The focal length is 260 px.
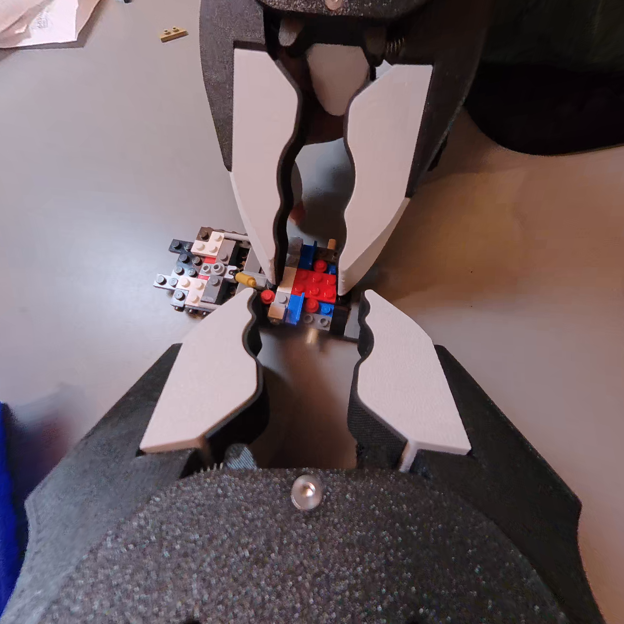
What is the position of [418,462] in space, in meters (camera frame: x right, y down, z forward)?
(0.025, 0.035, 0.061)

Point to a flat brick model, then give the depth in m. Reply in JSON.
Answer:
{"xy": [314, 283], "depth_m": 0.145}

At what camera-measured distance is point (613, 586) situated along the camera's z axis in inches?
4.31

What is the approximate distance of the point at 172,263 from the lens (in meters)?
0.165

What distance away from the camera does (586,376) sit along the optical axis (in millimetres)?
138

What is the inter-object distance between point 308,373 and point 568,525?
0.105 metres

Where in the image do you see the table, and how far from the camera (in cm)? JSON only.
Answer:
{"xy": [101, 169], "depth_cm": 19.2}

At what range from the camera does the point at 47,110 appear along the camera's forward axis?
0.213 m

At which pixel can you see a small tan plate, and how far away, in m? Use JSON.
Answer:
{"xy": [174, 33], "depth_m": 0.241}

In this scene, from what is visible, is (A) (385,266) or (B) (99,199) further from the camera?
(B) (99,199)

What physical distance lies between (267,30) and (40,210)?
0.194 metres

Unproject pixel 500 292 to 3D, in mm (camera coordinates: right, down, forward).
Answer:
(111, -11, 155)

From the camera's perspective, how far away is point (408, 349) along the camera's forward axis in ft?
0.293

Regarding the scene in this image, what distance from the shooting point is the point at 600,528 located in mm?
116

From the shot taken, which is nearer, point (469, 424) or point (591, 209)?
point (469, 424)

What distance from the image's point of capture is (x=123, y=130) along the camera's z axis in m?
0.205

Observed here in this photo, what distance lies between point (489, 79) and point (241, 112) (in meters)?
0.204

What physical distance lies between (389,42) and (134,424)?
142 millimetres

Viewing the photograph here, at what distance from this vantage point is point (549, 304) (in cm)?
15.2

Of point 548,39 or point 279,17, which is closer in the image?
point 279,17
